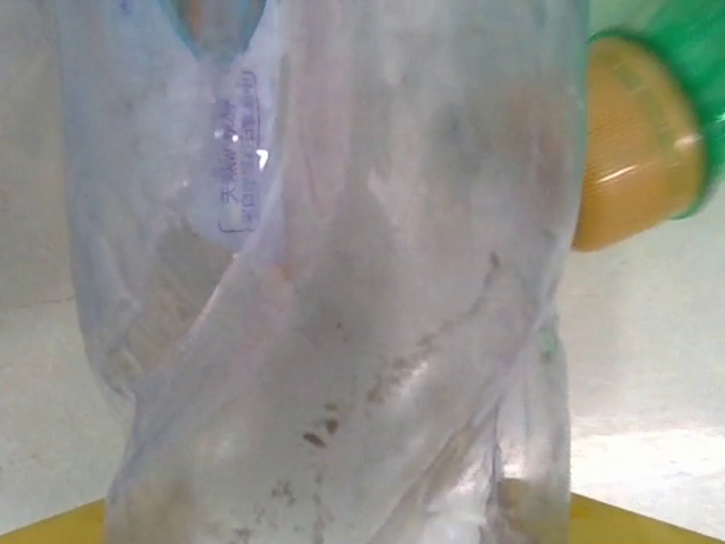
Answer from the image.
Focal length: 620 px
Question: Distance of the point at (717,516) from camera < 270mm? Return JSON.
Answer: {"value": true}

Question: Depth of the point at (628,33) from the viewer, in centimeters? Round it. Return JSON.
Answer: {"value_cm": 9}

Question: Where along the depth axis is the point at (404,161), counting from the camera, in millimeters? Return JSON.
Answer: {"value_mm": 71}

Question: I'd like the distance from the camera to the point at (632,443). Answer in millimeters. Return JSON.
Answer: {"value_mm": 137}

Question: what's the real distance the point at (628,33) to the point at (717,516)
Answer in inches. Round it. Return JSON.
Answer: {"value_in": 4}

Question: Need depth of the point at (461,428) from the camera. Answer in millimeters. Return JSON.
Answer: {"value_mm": 61}

